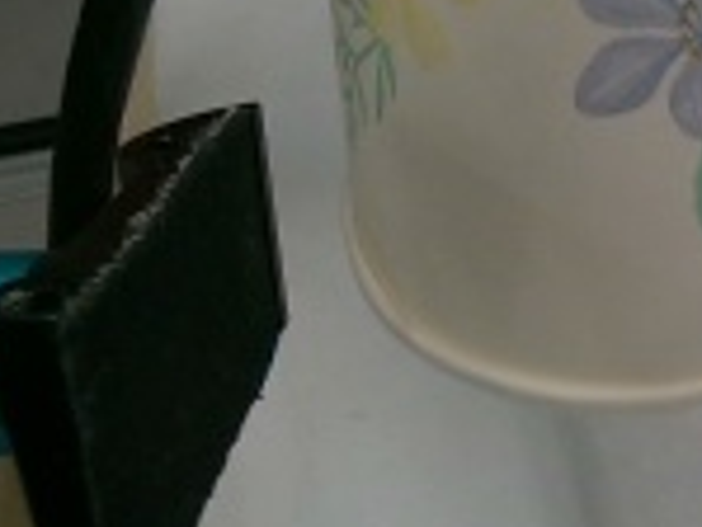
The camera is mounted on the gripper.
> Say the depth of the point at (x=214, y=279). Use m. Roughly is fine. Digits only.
0.10
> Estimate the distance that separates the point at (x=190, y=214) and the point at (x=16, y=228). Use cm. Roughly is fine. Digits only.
151
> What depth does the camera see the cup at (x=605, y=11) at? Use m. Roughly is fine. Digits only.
0.10
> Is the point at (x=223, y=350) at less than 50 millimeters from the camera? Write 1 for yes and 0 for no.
0
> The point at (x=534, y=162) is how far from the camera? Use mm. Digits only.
106
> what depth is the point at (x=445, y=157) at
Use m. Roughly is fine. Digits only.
0.11
